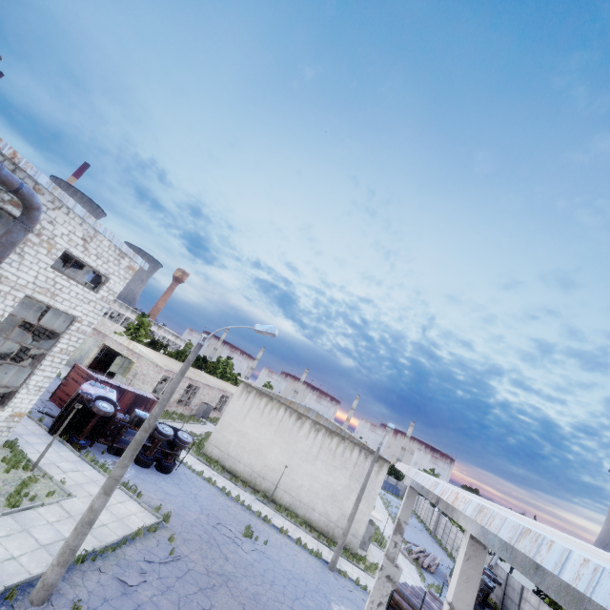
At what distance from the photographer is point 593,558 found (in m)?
3.28

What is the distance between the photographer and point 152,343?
5734 cm

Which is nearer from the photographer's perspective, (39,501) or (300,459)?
(39,501)

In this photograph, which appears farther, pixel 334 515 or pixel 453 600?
pixel 334 515

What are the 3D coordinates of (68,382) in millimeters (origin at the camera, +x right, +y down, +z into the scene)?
(-18298, 6001, 23562)

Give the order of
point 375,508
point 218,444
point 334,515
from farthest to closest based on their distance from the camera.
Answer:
point 375,508, point 218,444, point 334,515

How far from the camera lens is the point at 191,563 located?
13984 mm

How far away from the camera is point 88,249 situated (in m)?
15.0

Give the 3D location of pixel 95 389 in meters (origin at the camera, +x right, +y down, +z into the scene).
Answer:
(-14.00, 5.64, 20.41)

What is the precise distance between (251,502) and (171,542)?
11.6 m

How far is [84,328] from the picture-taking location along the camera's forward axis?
54.2 ft

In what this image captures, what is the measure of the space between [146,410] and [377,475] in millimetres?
21101

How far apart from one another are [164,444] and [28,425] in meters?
8.05

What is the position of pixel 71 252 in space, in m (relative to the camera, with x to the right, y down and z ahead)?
(-11.01, -2.50, 14.41)

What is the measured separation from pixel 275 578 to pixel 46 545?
11281mm

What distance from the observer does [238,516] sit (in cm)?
2133

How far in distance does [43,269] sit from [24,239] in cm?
246

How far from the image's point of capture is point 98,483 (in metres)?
16.2

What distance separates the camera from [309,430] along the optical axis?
96.9 ft

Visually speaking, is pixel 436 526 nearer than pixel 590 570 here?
No

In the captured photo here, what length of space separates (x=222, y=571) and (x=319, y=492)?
47.2 ft

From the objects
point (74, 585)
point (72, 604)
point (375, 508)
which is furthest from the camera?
point (375, 508)

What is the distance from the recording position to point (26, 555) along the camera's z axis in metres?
10.1
